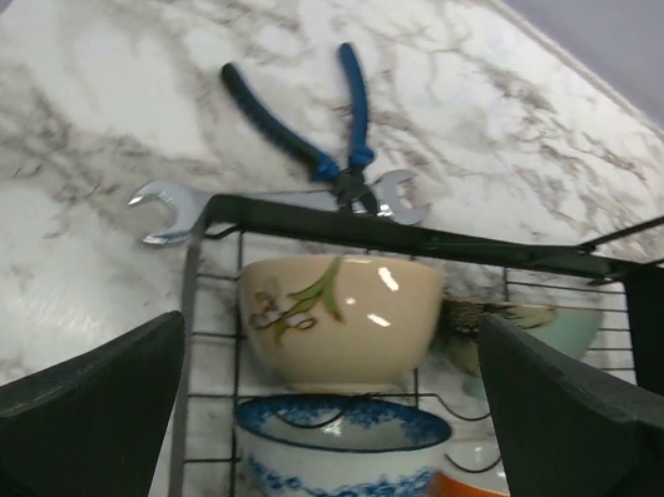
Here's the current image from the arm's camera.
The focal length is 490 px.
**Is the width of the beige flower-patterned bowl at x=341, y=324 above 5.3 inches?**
no

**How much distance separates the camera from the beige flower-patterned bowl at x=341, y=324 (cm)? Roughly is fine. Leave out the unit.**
23

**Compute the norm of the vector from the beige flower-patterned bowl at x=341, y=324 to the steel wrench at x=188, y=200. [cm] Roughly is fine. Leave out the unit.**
15

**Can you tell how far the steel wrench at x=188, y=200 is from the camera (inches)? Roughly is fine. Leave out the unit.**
13

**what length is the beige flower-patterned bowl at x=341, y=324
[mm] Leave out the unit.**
101

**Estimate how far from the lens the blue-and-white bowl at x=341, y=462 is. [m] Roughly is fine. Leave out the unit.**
0.21

